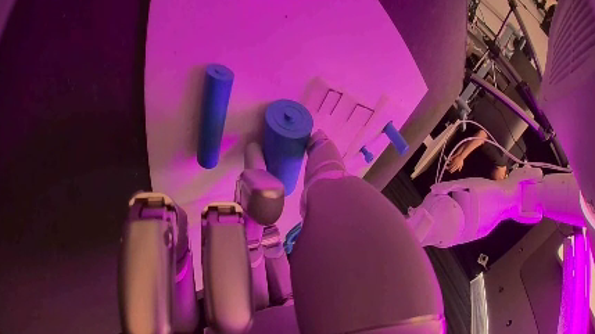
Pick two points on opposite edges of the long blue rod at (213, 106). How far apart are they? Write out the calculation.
Real size ≈ 4.8 cm
Opposite edges: (202, 166), (221, 65)
Size in pixels = sqrt((221 - 202)^2 + (166 - 65)^2) = 103 px
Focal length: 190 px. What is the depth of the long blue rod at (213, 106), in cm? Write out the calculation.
Depth = focal length * real size / size in pixels = 190 * 4.8 / 103 = 8.9 cm
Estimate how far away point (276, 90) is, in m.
0.115
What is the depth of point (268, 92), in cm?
11.2
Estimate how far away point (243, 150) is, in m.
0.135
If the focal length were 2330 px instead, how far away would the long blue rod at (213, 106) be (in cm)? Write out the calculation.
Depth = focal length * real size / size in pixels = 2330 * 4.8 / 103 = 108.6 cm
